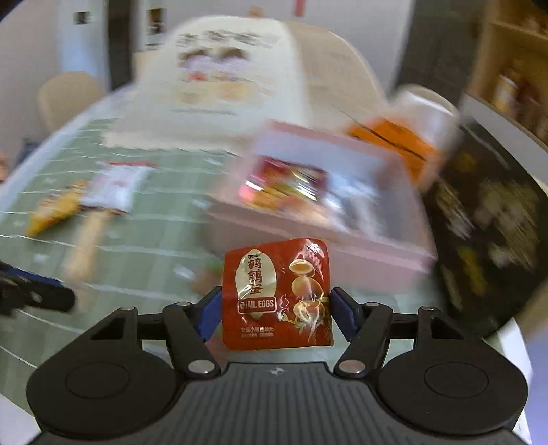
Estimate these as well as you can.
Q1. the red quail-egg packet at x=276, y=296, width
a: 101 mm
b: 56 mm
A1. b

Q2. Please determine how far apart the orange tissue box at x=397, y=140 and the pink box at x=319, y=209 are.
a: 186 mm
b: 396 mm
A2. a

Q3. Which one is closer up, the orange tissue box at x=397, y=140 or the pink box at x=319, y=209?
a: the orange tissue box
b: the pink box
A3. b

